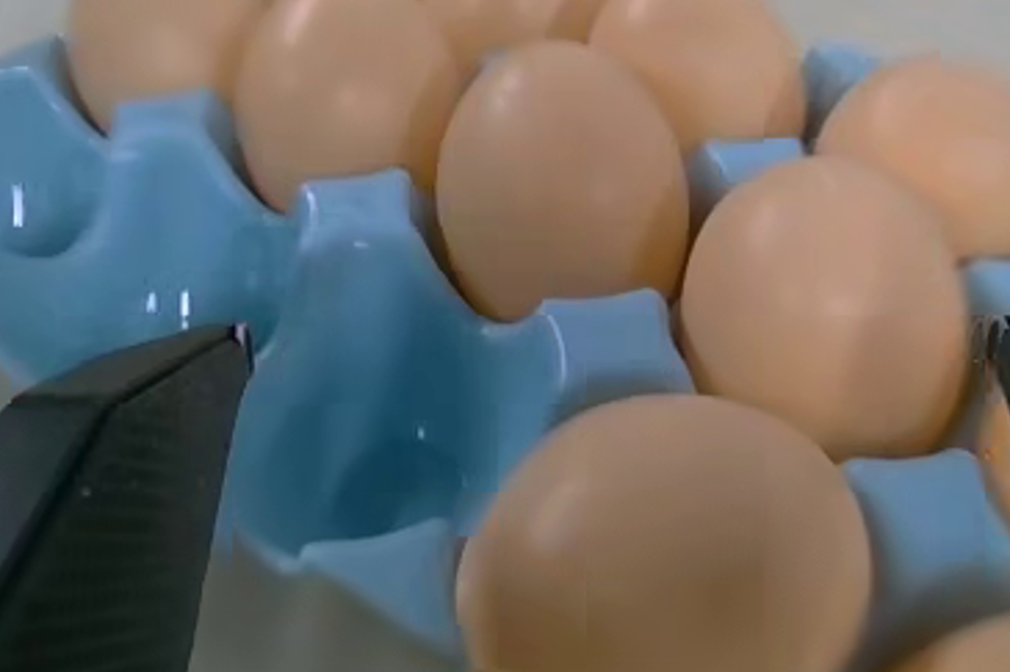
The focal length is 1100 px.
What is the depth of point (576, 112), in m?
0.16
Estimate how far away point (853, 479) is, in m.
0.13
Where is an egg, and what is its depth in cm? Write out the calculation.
Pixel: (662, 576)
Opposite edges: (457, 583), (870, 583)
Apparent size = 870 - 457 = 413 px
Real size ~ 4.2 cm
Depth = focal length * real size / apparent size = 1100 * 4.2 / 413 = 11.2 cm
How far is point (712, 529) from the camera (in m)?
0.11
